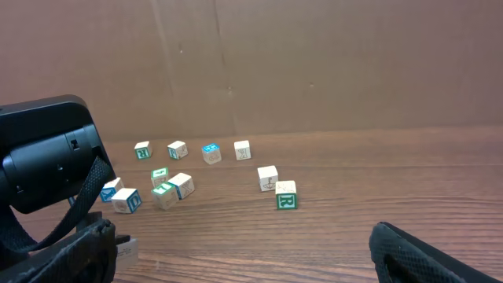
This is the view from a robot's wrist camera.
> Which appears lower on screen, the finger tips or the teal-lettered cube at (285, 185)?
The finger tips are lower in the image.
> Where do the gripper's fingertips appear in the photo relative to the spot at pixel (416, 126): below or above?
The gripper's fingertips appear below the spot at pixel (416, 126) in the photo.
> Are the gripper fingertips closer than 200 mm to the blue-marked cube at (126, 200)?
No.
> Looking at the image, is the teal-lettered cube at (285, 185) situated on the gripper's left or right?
Right.
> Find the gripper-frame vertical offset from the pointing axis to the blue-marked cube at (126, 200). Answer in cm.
Move 18.8 cm down.
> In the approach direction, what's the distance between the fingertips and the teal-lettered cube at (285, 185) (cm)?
The teal-lettered cube at (285, 185): 25.1 cm.
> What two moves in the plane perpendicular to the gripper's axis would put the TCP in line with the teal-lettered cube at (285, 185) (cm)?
Shift 5.3 cm right and 15.2 cm down.
